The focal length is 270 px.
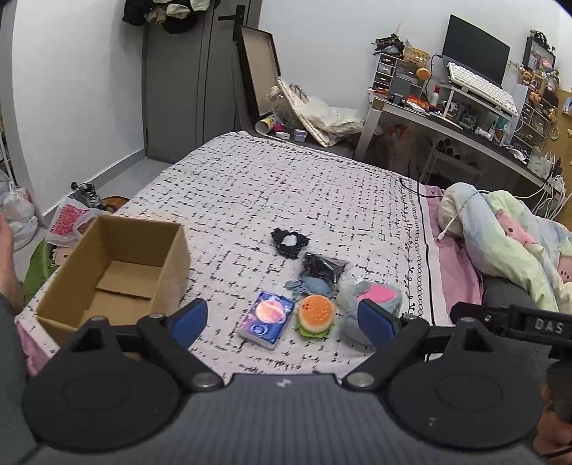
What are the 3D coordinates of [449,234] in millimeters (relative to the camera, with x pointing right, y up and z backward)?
(419, 11, -580)

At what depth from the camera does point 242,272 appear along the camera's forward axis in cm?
42.5

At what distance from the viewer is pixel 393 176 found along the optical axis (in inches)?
29.85

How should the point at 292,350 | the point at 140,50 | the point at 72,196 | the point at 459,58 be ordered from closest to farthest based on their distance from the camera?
the point at 292,350, the point at 459,58, the point at 72,196, the point at 140,50

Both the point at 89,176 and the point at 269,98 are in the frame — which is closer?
the point at 269,98

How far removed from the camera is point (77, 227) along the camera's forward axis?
0.894 metres

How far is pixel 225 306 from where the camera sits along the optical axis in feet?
1.212

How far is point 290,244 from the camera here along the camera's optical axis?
0.455 meters

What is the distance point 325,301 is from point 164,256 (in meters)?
0.250

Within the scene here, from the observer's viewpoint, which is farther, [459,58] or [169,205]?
[459,58]

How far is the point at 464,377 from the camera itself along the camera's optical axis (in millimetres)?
51

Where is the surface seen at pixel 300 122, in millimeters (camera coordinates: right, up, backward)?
(69, 458, -978)

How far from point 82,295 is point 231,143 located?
643 mm

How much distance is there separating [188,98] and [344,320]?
59.50 inches

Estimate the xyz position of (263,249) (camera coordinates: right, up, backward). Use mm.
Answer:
(-34, -19, -466)

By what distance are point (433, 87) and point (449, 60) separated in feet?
0.518

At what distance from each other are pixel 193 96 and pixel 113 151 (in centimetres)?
59.4

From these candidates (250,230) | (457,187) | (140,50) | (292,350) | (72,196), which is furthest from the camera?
(140,50)

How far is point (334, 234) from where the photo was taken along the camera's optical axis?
1.671 ft

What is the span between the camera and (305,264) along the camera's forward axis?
1.278 feet

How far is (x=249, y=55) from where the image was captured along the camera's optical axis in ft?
2.807

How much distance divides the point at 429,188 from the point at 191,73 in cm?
134.2

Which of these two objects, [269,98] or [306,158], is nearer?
[306,158]
